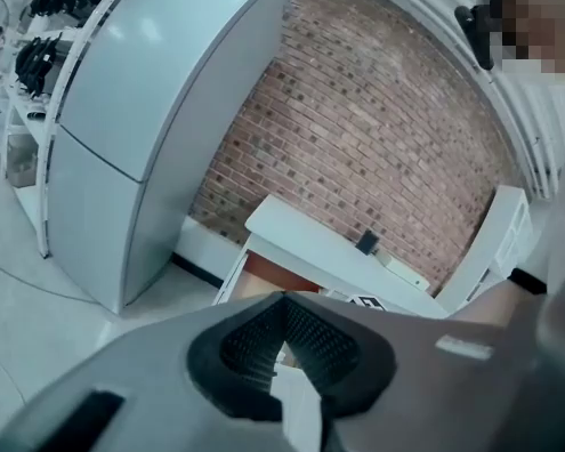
(1) How far into the scene is pixel (341,72), counting from the camera? [millimeters]
Solution: 763 mm
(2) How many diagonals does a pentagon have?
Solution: Five
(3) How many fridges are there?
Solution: One
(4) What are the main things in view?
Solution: Fridge, brick wall, shelving, white furniture, gripper
(5) What's the range from the camera to the brick wall seen at (365,113)? [millimeters]
Solution: 845 mm
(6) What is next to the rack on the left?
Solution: A tall grey fridge
(7) How far is pixel (380,202) from me, looking through this camera? [millimeters]
Solution: 1020 mm
(8) Find the distance between the tall grey fridge seen at (136,93) and the camera. [millimeters]
Solution: 290 mm
